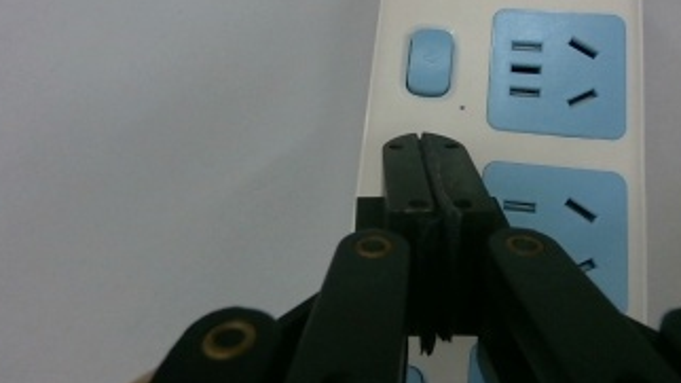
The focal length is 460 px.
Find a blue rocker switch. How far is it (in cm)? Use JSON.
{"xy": [432, 64], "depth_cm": 12.4}
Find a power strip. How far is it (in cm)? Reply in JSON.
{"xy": [557, 22], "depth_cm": 12.4}
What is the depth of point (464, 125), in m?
0.120
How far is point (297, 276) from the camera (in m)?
0.144
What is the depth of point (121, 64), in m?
0.170
